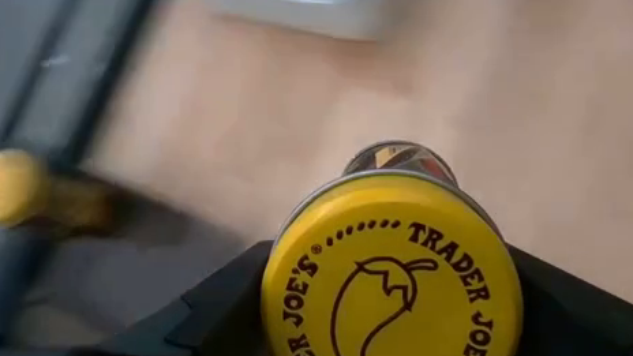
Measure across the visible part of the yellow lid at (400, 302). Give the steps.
Actual span ~ 4.5 cm
Edges: (262, 302), (521, 302)
Apparent span = 521 - 262 = 259 px
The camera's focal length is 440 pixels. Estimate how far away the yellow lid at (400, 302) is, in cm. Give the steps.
Distance from the camera = focal length * actual span / apparent span = 440 * 4.5 / 259 = 7.6 cm
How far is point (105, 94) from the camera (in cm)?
40.5
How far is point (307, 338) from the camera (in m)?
0.078
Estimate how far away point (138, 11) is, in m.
0.406
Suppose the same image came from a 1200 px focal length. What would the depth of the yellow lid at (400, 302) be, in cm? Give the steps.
Distance from the camera = focal length * actual span / apparent span = 1200 * 4.5 / 259 = 20.8 cm
